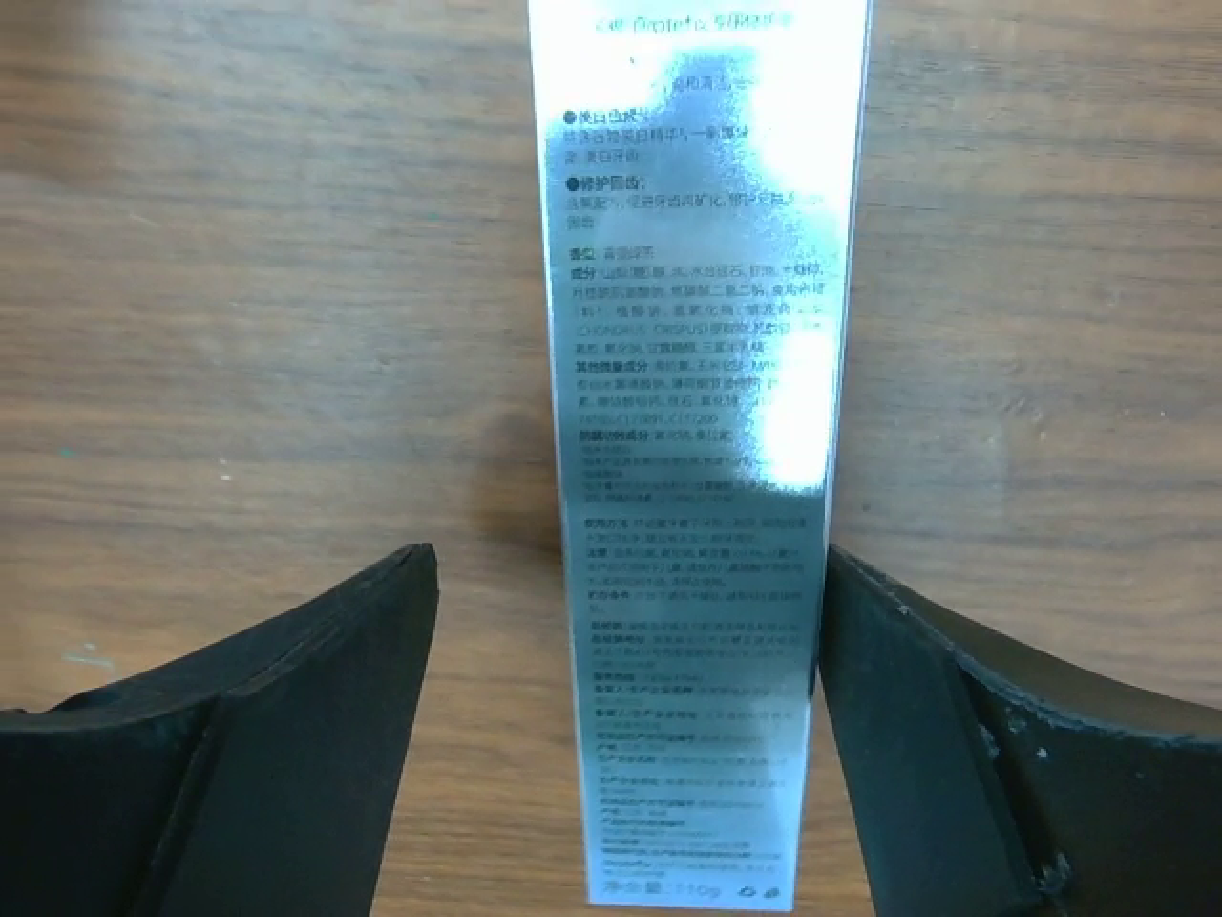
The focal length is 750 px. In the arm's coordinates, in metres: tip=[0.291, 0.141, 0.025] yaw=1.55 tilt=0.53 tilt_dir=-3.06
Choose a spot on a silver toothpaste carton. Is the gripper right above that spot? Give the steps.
Silver toothpaste carton: pixel (703, 478)
Spot straight below the gripper: (619, 560)
Error right in the picture ≈ 0.014 m
Error up in the picture ≈ 0.026 m
Picture right, in the arm's axes = (cos(yaw), sin(yaw)) = (cos(1.55), sin(1.55)) = (0.021, 1.000)
Picture up, in the arm's axes = (-sin(yaw), cos(yaw)) = (-1.000, 0.021)
Move = error right * picture right + error up * picture up = 0.014 * (0.021, 1.000) + 0.026 * (-1.000, 0.021) = (-0.026, 0.015) m
Target = tip + move = (0.291, 0.141) + (-0.026, 0.015) = (0.265, 0.156) m
Length of the move = sqrt((-0.026)^2 + 0.015^2) = 0.030 m
Lined up (within 0.02 m)? 0.030 >= 0.02, so no
